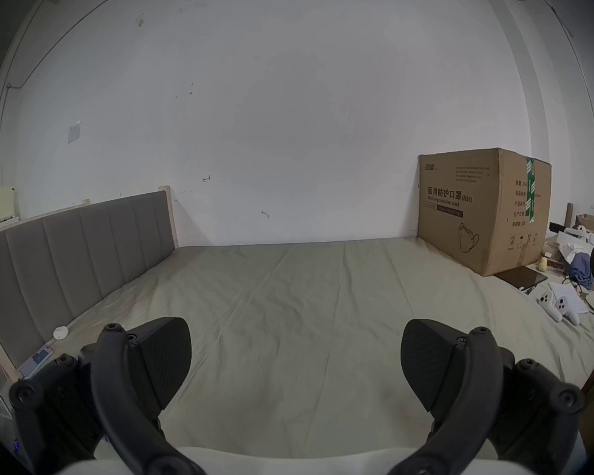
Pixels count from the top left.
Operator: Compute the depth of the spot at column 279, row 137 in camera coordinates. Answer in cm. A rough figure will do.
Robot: Its depth is about 104 centimeters.
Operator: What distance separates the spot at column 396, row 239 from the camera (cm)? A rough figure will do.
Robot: About 114 centimeters from the camera.
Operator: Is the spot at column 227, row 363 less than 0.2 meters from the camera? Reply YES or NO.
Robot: NO.
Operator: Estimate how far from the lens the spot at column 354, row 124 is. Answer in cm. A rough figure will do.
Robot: Around 100 centimeters.
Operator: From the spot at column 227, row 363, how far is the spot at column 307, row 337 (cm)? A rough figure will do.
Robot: Looks like 19 centimeters.
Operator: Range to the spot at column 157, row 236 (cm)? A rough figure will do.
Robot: It's 96 centimeters away.
